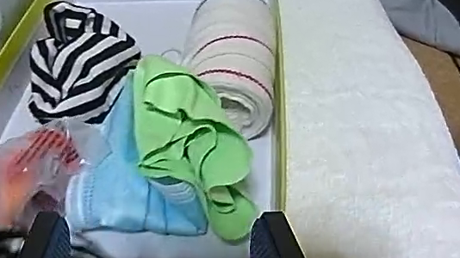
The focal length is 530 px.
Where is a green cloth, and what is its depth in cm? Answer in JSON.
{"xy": [184, 135], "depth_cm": 20.2}
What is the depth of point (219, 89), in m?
0.23
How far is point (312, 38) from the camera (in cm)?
32.7
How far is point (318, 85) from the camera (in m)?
0.29
